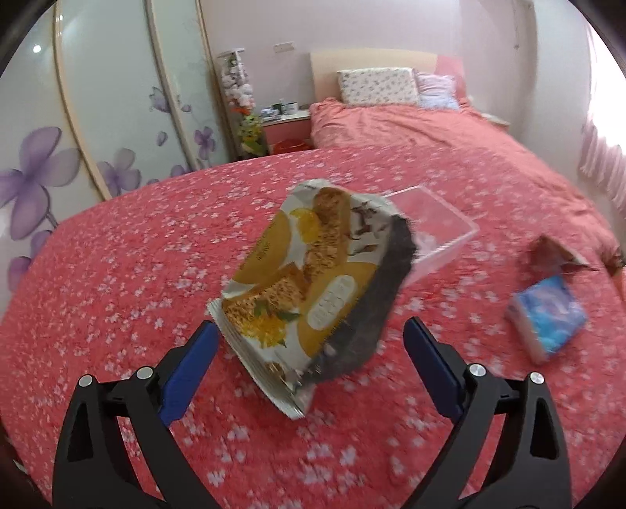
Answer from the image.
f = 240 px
Next, the distance between the surface at column 239, row 408 and the surface at column 487, row 180.
[A] 0.121 m
[B] 0.213 m
[C] 0.376 m
[C] 0.376 m
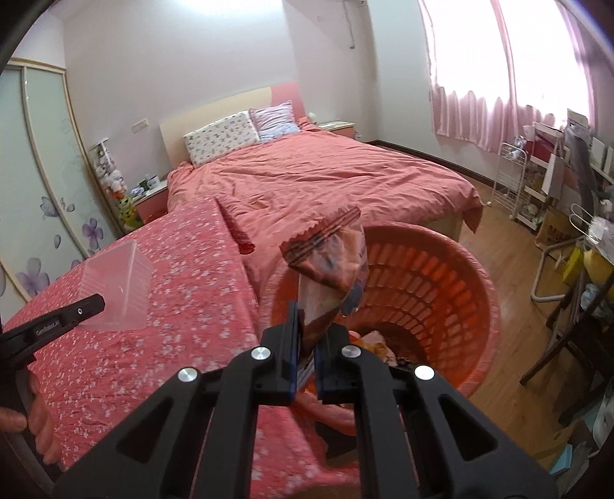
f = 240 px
Next, the distance between the surface at column 458, row 106 and the surface at column 261, row 429.
[A] 4.641 m
[B] 8.460 m
[C] 2.546 m
[D] 15.421 m
[C] 2.546 m
